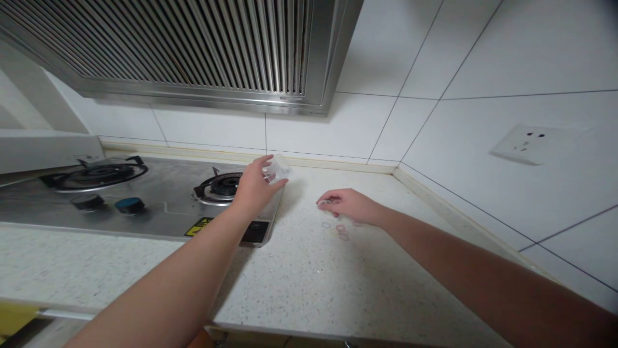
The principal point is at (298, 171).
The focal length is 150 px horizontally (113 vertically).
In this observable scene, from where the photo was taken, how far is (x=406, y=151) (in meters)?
0.621

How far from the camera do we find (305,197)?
458 mm

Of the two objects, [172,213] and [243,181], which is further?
[172,213]

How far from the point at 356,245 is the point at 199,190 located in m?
0.414

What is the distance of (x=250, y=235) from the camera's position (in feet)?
1.001

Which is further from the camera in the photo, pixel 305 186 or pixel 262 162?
pixel 305 186

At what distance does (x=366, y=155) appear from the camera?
65.7cm

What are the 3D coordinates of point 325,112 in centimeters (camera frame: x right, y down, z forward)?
(9.2, -26.9, 51.8)

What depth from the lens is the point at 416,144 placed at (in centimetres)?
59.1

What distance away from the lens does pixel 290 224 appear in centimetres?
35.5

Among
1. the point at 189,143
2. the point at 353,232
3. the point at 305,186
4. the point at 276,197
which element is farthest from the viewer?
the point at 189,143

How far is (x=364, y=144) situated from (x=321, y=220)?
0.449m

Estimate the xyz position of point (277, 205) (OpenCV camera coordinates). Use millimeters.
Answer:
(-58, 123, 413)

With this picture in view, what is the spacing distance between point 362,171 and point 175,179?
71.0 cm

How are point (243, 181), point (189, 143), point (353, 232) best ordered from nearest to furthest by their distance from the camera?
point (243, 181), point (353, 232), point (189, 143)

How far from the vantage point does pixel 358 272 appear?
10.41 inches

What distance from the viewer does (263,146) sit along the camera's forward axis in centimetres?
66.0

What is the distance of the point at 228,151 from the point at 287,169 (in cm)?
30.5

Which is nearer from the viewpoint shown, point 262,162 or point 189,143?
point 262,162

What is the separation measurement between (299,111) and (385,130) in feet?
1.125

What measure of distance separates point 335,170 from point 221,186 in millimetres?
437

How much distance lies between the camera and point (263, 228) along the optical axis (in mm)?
324

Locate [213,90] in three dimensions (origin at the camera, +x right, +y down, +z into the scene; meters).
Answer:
(-0.278, -0.351, 0.492)
